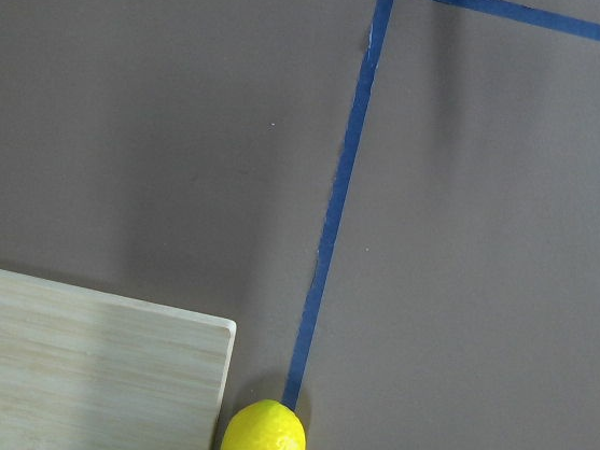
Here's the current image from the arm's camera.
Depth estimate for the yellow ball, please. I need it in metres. Approximately 0.306 m.
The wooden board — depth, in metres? Approximately 0.320 m.
